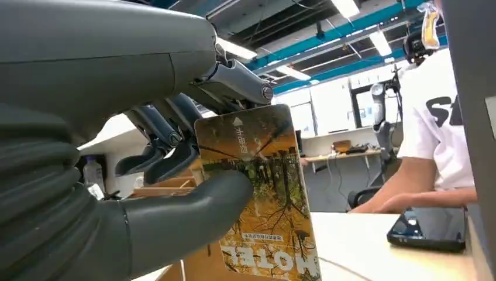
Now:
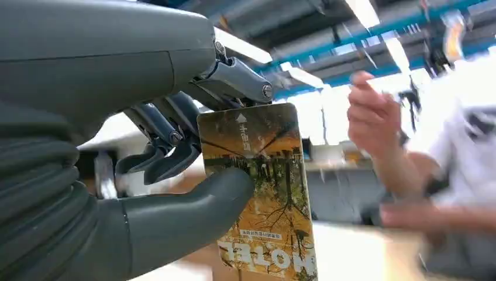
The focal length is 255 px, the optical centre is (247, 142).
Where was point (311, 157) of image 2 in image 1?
[302, 150]
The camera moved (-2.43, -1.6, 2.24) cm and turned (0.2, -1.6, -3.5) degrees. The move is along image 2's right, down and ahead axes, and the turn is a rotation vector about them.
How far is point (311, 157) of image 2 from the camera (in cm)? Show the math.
Match in image 1: (302, 150)
Lens distortion: small
With the camera's turn undone = (302, 150) rotated by (-0.2, 1.6, 3.5) degrees = (309, 155)
Parallax in x = 309 − 311 = -2 px, too small to triangulate
Estimated depth ≈ 311.0 cm
